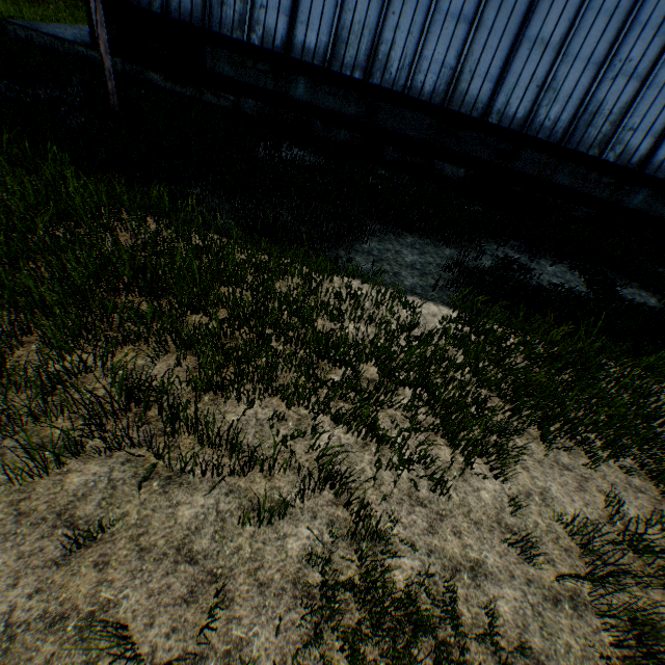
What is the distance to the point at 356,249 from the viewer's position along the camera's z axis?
285 inches

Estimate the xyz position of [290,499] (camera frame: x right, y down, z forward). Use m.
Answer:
(-0.37, 1.48, 2.96)

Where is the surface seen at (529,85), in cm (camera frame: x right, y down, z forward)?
(656, -822, 1108)

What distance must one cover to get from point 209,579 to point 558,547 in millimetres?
3501

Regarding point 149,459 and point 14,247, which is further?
point 14,247

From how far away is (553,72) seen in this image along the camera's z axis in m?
10.8

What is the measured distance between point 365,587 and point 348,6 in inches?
588

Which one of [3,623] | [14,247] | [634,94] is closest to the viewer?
[3,623]

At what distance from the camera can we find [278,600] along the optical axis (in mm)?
2660

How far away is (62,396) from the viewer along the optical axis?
3.14 m

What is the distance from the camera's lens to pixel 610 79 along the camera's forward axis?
10.8 meters

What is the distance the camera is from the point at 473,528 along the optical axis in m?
3.45

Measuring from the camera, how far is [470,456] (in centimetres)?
389

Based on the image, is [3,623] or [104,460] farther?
[104,460]

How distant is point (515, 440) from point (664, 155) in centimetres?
1372

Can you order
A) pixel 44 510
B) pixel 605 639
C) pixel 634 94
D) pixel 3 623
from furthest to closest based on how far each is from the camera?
pixel 634 94 → pixel 605 639 → pixel 44 510 → pixel 3 623

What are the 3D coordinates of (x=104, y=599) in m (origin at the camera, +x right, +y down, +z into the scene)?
(-1.67, 1.95, 2.43)

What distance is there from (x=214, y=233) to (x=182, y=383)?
3.71 metres

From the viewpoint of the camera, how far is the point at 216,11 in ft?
36.7

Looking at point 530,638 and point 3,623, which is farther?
point 530,638

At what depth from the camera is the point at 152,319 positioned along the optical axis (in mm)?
3982

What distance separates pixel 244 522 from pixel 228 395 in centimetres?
142

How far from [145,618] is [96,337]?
291cm
